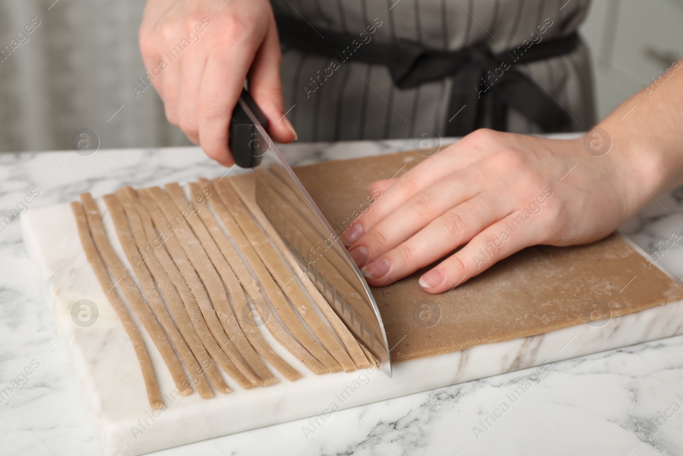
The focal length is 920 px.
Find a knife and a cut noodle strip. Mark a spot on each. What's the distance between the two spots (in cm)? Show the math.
Knife: pixel (305, 228), depth ≈ 60.1 cm
Cut noodle strip: pixel (118, 307), depth ≈ 56.3 cm
Offset across the image ≈ 12.3 cm
Depth offset = 60.1 - 56.3 = 3.8 cm
Distance = √(offset across the image² + depth offset²) = √(12.3² + 3.8²) = 12.9 cm
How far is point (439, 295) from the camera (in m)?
0.59
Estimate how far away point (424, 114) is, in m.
0.86
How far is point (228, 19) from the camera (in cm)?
65.6
